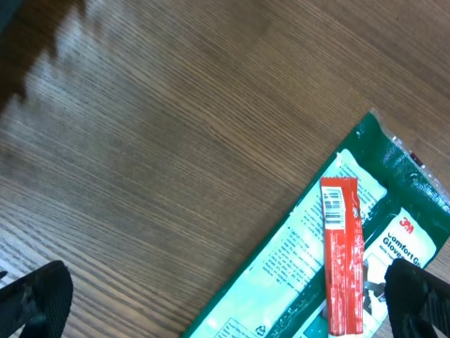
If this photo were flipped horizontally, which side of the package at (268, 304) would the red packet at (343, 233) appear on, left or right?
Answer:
left
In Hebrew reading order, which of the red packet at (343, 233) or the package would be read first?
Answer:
the red packet
